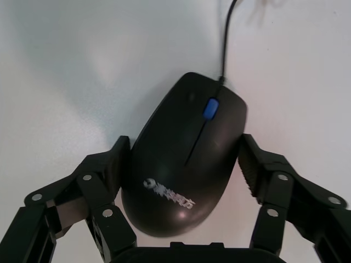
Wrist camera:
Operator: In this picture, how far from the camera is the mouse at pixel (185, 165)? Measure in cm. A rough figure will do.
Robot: 13 centimetres
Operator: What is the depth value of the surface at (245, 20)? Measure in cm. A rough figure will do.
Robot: 17 centimetres
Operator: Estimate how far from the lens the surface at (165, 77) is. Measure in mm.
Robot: 164 millimetres
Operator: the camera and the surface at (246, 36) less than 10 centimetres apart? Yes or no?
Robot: No
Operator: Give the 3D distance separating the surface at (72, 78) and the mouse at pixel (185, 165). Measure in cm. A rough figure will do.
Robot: 10 centimetres
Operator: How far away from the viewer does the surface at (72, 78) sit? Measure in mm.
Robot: 159 millimetres
